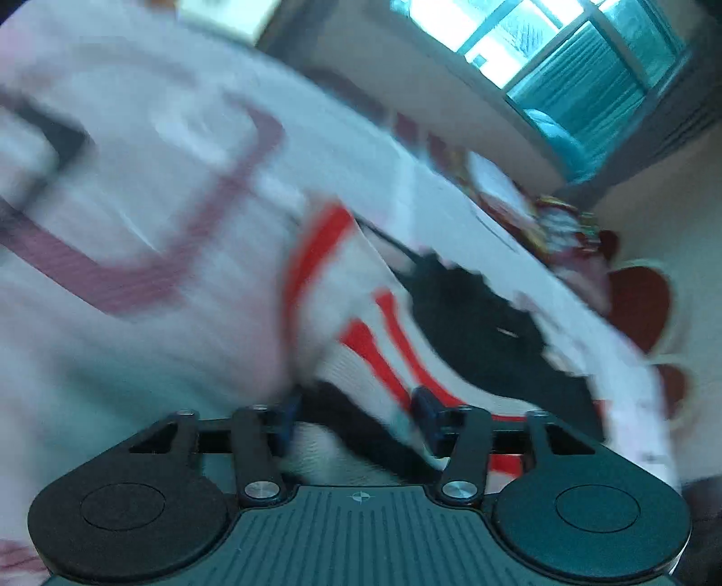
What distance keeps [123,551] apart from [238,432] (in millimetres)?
52

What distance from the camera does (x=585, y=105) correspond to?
2.292 meters

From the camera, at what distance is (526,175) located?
1.723 meters

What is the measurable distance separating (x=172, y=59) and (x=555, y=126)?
2524 mm

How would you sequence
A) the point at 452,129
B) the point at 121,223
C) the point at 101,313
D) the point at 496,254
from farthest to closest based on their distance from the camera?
the point at 452,129 > the point at 496,254 > the point at 121,223 > the point at 101,313

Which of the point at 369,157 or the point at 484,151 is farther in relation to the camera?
the point at 484,151

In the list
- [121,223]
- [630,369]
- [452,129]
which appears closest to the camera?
[121,223]

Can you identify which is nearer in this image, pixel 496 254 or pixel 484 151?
pixel 496 254

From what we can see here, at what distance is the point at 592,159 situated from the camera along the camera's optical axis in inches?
68.09

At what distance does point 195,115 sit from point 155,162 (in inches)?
3.14

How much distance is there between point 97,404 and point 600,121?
3685mm

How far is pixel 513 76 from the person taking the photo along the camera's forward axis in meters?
1.388

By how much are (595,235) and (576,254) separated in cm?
34.4

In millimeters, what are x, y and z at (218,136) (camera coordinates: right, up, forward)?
(-113, 141, 227)

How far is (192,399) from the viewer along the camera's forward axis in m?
0.131

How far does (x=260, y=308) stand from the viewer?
176 millimetres

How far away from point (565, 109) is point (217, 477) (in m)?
3.679

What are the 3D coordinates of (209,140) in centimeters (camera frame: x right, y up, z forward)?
(-11.6, 13.3, 21.9)

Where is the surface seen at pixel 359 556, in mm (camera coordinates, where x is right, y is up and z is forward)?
(0, -40, 45)

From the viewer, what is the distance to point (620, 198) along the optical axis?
1.644 meters

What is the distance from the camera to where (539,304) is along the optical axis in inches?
16.44

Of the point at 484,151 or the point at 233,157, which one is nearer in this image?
the point at 233,157

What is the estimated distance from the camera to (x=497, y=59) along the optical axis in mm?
2175
